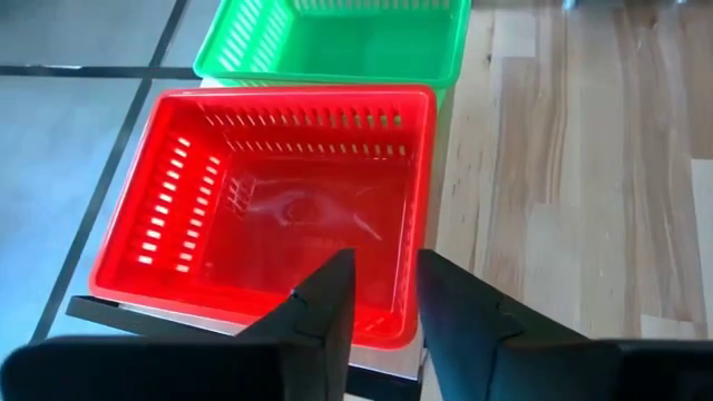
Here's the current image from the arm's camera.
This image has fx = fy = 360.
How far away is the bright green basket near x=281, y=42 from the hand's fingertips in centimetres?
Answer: My estimate: 43.4 centimeters.
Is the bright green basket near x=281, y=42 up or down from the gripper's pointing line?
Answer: The gripper should go up.
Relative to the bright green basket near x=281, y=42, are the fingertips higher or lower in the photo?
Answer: In the photo, the fingertips appear lower than the bright green basket near x=281, y=42.
